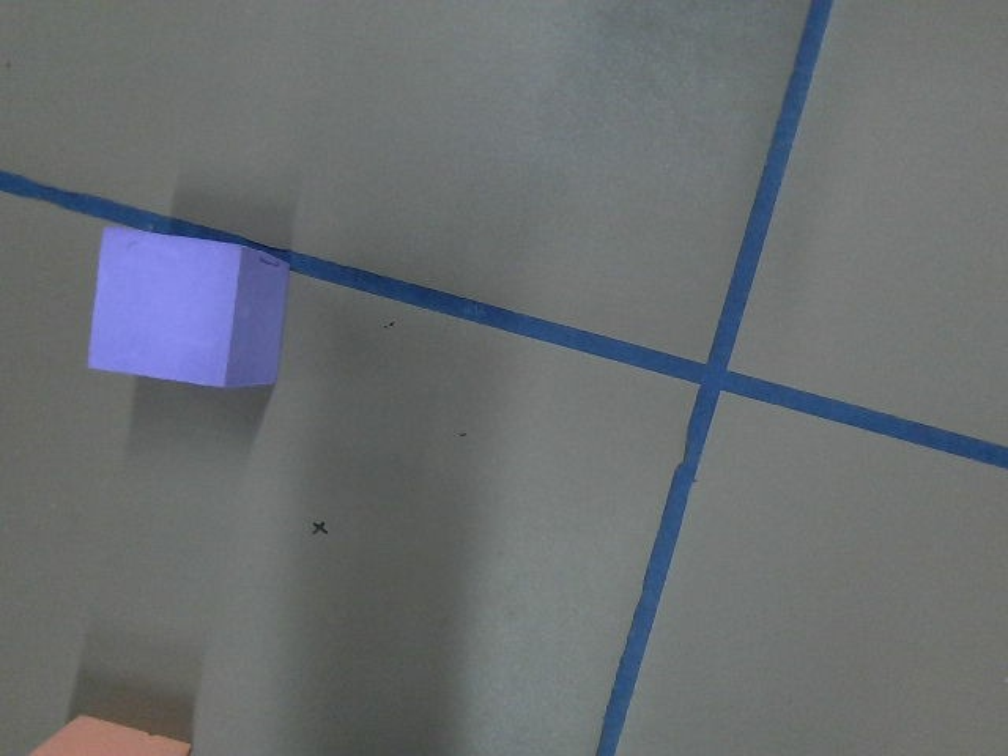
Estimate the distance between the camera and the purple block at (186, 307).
about 30.0 centimetres
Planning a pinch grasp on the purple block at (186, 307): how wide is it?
about 7.9 centimetres
